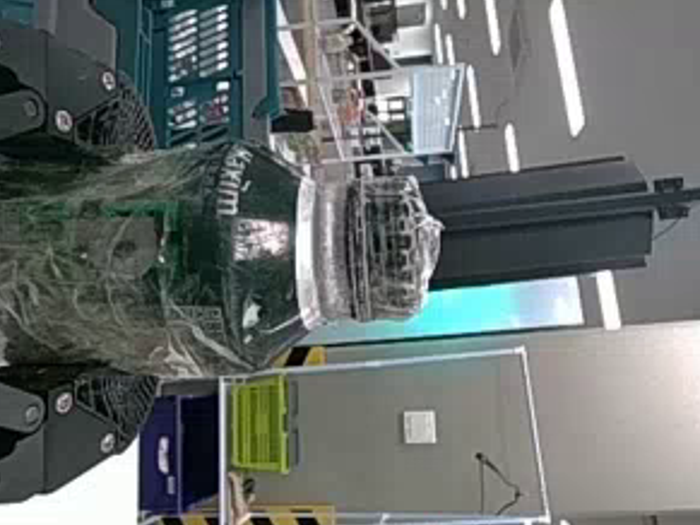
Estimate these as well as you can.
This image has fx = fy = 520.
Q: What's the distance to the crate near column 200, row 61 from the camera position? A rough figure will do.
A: 0.6 m
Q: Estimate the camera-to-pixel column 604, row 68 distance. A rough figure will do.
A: 3.8 m
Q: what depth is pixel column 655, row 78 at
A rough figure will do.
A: 3.2 m
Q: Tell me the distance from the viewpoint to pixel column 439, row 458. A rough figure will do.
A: 2.0 m
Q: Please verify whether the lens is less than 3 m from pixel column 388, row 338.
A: yes
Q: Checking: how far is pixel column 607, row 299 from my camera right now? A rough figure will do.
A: 3.6 m
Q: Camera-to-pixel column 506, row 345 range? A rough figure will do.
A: 2.1 m
